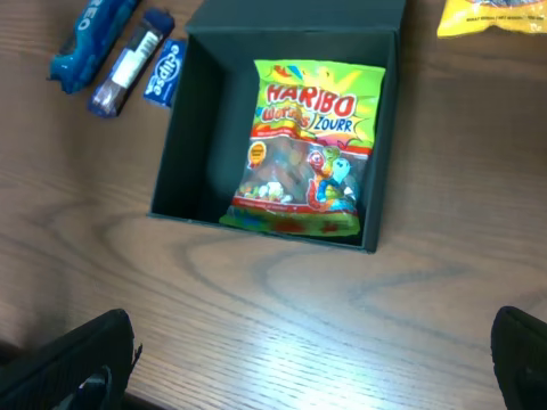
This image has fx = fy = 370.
[request] What horizontal direction in the frame should the box at pixel (334, 30) be shifted so that it lines up with the gripper?
[reply] left
[request] In the picture, would the yellow crinkled plastic packet be moved right or left to get to the box at pixel (334, 30)?
[reply] left
[request] The Haribo bag at pixel (313, 130): which way does the yellow crinkled plastic packet have to move to get there, right or left?
[reply] left
[request] Tell me if the yellow crinkled plastic packet is up or down from the Haribo bag at pixel (313, 130) in this photo.
[reply] up
